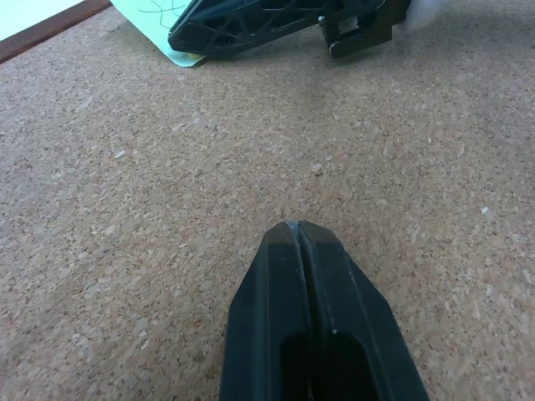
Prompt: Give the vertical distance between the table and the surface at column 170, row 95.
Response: 0 cm

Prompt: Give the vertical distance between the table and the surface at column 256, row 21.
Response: 2 cm

